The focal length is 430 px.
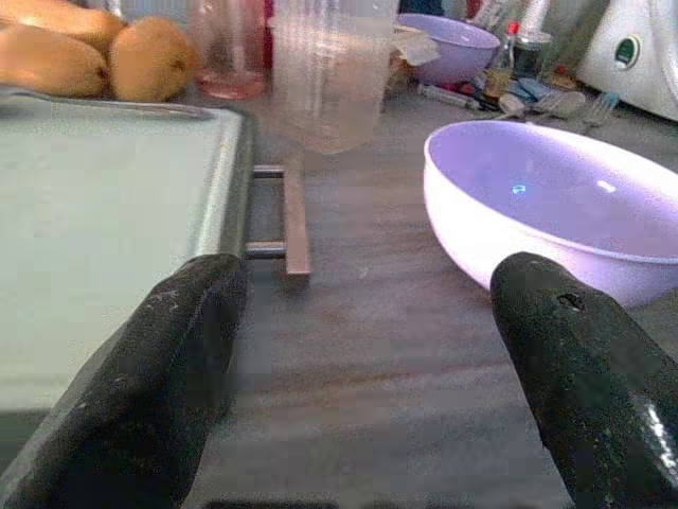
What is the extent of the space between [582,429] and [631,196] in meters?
0.22

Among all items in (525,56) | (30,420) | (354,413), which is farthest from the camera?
(525,56)

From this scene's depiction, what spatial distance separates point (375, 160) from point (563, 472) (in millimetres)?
281

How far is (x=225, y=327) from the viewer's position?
0.283 ft

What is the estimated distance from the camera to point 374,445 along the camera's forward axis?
146 millimetres

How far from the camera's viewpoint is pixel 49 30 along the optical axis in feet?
1.10

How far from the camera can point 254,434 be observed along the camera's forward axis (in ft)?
0.47

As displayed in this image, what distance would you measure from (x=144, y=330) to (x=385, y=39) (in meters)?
0.31

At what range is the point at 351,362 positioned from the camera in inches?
6.78

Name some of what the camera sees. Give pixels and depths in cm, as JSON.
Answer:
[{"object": "lilac bowl", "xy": [560, 206], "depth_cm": 25.5}]

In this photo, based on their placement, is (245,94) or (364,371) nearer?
(364,371)

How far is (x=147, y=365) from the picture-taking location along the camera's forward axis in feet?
0.20

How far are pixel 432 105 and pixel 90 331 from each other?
411 millimetres

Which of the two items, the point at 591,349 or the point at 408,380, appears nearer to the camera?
the point at 591,349

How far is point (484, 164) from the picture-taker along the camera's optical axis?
0.840 feet

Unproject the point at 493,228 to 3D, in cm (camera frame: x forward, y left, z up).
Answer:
(17.0, -5.9, 1.0)

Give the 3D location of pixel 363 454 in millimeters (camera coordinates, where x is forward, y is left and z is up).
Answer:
(143, -7, -67)

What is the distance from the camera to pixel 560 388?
0.07 metres
